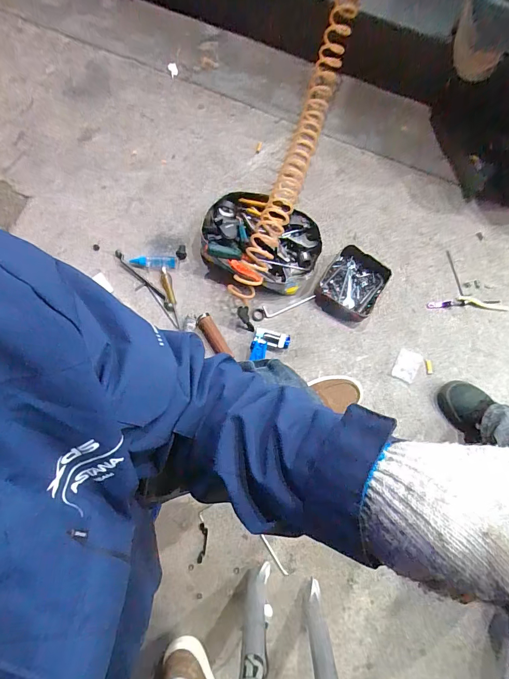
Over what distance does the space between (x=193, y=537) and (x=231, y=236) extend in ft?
2.501

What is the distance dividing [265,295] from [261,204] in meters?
0.239

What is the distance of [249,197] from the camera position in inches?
36.80

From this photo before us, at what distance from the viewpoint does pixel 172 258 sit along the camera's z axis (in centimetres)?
96.4

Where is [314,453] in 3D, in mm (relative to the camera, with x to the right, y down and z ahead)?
(36, 69, 215)

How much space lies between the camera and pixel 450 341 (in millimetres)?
927

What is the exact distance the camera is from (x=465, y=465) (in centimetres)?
17.5

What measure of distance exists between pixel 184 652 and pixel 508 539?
88.5 centimetres

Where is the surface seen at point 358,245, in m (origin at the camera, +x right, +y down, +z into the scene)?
(0.284, -0.256, 0.975)

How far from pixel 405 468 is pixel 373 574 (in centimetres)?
84.2

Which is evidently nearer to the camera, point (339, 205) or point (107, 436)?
point (107, 436)

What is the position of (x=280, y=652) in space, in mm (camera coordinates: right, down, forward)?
(59, 710, 808)

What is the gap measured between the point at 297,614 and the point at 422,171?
3.897ft

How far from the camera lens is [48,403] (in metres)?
0.210

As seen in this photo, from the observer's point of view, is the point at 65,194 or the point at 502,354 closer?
the point at 502,354

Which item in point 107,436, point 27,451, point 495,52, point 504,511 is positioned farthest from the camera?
point 495,52

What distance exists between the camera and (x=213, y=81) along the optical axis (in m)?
1.030

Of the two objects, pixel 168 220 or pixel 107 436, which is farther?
pixel 168 220

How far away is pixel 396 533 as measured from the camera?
17.5 cm

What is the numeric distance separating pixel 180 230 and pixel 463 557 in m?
0.976

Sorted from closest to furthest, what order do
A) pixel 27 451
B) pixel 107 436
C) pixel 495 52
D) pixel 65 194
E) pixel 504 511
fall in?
pixel 504 511 → pixel 27 451 → pixel 107 436 → pixel 495 52 → pixel 65 194

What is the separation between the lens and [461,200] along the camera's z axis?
96.8 centimetres

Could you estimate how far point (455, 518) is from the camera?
15.8cm
